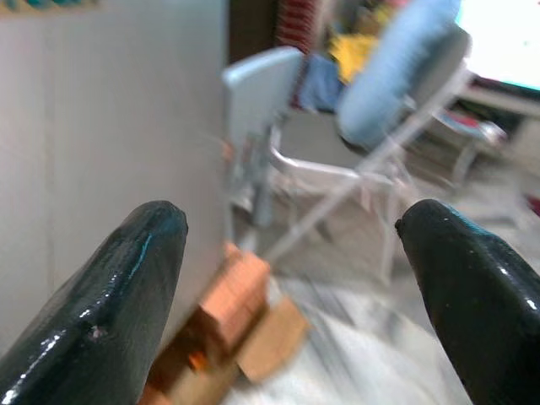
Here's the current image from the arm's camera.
Input: Depth of the surface at 260,216 from the viewer? Roughly is fine. Spell it out.
Output: One hundred twenty-three centimetres
Input: Report the point-to-point distance between the surface at 154,223 and the surface at 50,303. Roughly is fine. Spell it out.
Output: Three centimetres
Input: The surface at 154,223 is how far from the camera? Roughly is fine. Spell it out.
Output: Eight centimetres
